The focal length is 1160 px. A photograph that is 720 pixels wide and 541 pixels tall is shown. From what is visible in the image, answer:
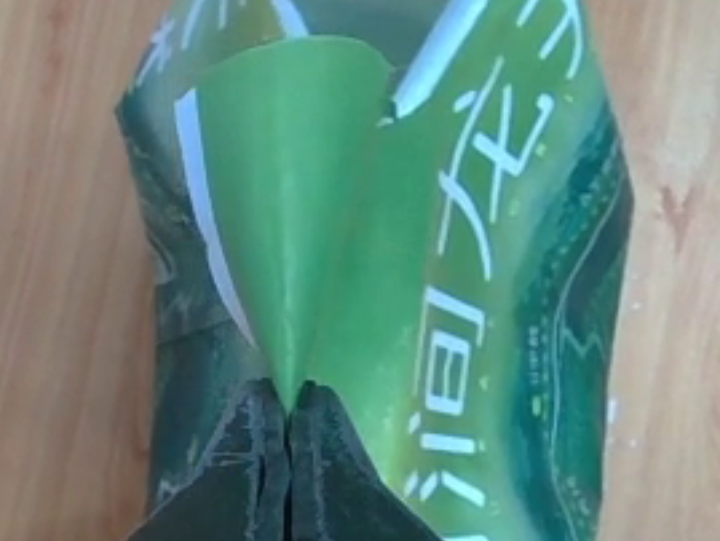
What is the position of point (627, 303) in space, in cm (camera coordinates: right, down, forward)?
(9.6, 1.2, 42.2)

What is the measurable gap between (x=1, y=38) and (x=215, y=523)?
0.377m

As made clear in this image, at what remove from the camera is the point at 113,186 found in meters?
0.430

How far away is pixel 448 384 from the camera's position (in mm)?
242

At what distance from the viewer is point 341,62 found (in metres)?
0.143

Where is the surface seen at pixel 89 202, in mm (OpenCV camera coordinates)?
(-102, -26, 430)

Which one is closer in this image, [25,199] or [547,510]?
[547,510]

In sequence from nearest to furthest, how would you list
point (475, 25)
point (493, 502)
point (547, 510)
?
point (475, 25)
point (493, 502)
point (547, 510)

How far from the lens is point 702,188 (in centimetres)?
42.5

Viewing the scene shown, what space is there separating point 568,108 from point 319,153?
5.29 inches

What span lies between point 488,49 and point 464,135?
0.057ft

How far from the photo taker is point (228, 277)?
0.145m

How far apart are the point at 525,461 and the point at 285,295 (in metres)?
0.157

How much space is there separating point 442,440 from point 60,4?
0.891ft

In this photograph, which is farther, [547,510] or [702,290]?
[702,290]

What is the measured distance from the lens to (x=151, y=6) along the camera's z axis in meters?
0.434

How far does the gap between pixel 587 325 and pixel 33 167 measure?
8.87 inches

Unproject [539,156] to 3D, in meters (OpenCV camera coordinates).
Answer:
(0.040, -0.026, 0.263)

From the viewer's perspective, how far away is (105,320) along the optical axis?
16.75 inches

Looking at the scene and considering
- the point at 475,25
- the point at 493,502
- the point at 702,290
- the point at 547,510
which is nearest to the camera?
the point at 475,25

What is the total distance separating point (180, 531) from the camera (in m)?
0.095

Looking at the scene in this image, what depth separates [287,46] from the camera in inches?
5.45
